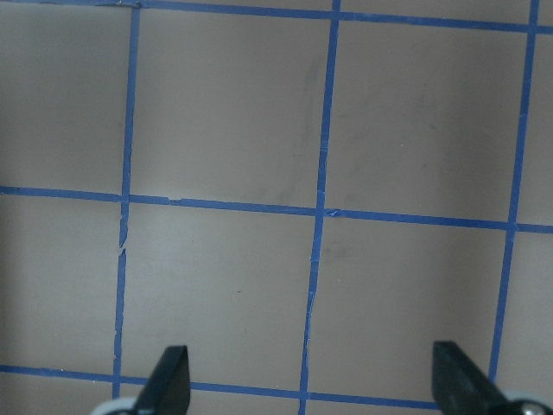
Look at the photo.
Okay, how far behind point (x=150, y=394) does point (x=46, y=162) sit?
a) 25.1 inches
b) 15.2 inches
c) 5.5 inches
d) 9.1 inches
b
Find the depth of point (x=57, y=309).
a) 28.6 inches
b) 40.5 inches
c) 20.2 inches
c
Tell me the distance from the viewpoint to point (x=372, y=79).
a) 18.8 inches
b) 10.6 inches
a
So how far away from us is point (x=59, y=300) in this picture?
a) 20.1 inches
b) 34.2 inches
a
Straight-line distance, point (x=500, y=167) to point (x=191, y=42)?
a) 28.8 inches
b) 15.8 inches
b
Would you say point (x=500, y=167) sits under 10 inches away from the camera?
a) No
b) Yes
a
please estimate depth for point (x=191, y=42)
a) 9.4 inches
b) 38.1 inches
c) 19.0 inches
c
